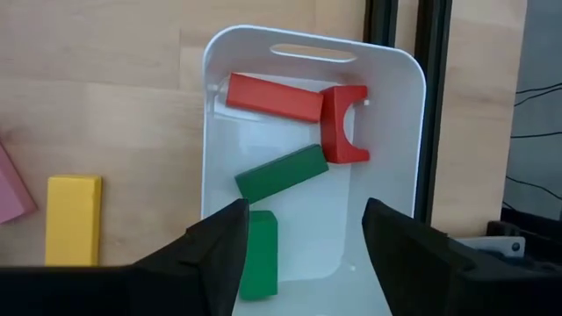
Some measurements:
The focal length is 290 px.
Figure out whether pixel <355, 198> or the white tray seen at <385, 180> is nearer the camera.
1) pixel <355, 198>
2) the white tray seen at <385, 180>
2
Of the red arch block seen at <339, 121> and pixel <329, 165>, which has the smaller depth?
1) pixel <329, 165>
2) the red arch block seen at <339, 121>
2
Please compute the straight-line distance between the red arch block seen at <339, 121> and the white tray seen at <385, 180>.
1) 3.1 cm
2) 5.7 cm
2
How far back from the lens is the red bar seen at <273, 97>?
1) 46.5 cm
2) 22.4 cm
2
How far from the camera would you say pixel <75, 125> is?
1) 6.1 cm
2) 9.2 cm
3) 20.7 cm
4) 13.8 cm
3
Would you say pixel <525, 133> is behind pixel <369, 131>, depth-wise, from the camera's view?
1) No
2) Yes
2
